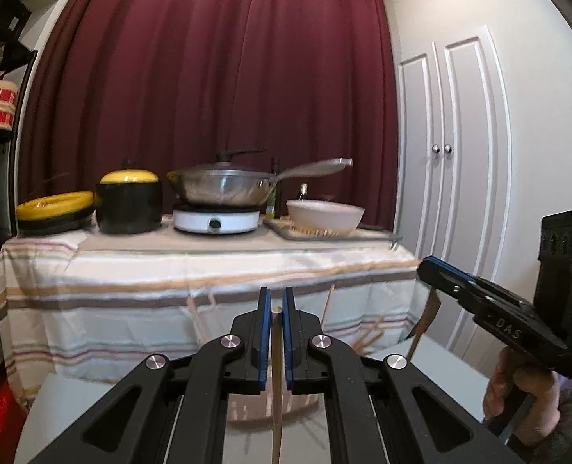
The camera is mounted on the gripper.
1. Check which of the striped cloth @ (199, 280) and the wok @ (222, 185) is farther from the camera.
The wok
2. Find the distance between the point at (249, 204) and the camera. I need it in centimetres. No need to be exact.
About 61 centimetres
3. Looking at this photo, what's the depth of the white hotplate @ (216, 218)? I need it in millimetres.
About 554 millimetres
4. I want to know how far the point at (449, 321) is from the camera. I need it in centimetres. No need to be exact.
About 80 centimetres
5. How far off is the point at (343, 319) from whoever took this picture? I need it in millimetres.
About 590 millimetres
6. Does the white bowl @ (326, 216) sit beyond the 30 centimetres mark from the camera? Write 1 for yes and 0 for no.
1
